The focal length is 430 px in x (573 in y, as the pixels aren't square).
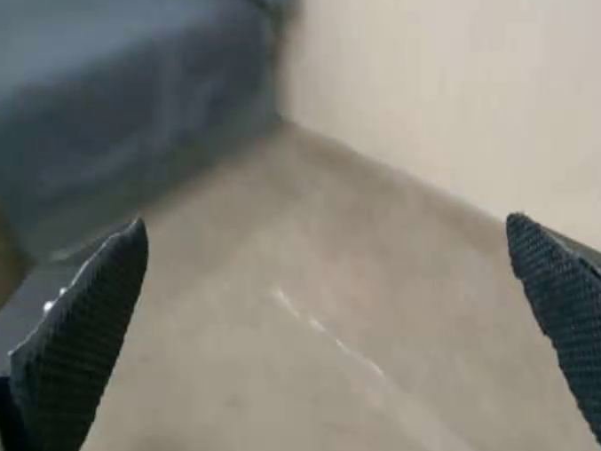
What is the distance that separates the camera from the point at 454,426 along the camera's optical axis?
2.009 ft

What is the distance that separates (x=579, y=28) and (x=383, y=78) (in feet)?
1.29

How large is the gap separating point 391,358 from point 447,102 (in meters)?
0.46

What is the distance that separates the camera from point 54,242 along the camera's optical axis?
0.84m

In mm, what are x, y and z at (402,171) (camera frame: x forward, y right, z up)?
(1056, 253, 99)

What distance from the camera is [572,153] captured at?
0.80m

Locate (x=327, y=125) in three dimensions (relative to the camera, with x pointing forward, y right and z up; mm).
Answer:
(1156, 73, 202)

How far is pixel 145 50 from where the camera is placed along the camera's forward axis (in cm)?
86.0

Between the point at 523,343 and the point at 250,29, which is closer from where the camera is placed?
the point at 523,343

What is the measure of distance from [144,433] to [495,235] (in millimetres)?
721

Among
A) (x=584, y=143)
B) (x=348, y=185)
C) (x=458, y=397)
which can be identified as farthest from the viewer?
(x=348, y=185)

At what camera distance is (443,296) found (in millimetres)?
782

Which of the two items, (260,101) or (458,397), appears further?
(260,101)

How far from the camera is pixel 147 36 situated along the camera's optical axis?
0.87 metres

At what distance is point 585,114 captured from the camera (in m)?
0.76

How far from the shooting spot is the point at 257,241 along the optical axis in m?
0.90

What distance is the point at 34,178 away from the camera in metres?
0.75

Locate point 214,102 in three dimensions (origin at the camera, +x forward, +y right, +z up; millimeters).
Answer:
(1018, -204, 220)

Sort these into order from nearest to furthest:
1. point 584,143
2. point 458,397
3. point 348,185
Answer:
point 458,397 < point 584,143 < point 348,185

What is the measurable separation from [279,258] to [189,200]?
0.28m

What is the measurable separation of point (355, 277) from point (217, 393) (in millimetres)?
309

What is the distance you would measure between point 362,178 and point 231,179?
1.059 feet

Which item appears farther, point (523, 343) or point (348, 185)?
point (348, 185)
